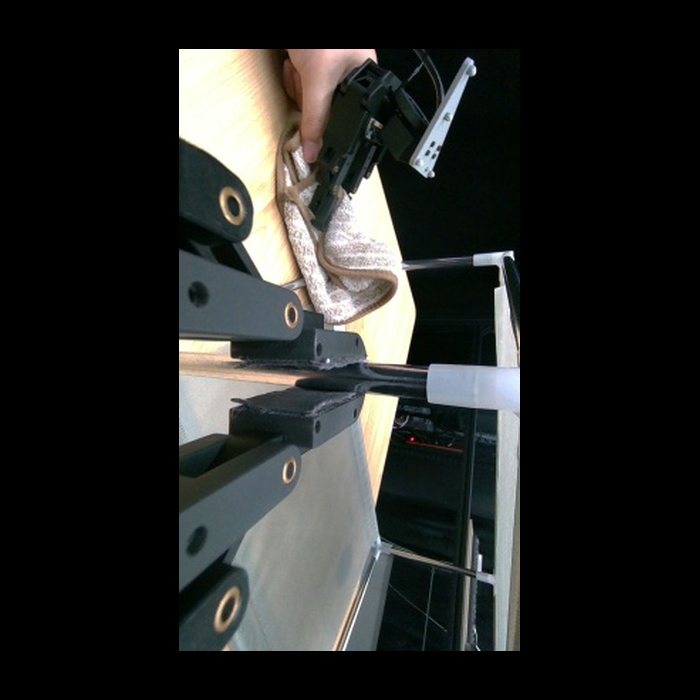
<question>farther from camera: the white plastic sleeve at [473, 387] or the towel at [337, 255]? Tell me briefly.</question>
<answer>The towel is the farther one.</answer>
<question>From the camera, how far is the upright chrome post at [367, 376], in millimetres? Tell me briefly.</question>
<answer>94 millimeters, roughly.</answer>
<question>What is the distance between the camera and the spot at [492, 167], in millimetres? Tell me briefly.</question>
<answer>Depth: 1063 millimeters.</answer>
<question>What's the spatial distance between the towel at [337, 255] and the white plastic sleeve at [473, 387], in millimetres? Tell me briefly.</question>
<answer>Roughly 270 millimeters.</answer>
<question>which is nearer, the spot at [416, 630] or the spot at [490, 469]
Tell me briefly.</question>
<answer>The spot at [416, 630] is in front.</answer>
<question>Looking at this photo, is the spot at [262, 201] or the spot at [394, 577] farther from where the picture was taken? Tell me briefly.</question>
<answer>The spot at [394, 577] is further.</answer>
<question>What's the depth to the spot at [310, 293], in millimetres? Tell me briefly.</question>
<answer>Looks like 331 millimeters.</answer>
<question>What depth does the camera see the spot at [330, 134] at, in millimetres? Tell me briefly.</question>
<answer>264 millimeters from the camera.</answer>
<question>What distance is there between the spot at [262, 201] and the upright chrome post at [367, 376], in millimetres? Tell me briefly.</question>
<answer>Around 239 millimeters, point to point.</answer>
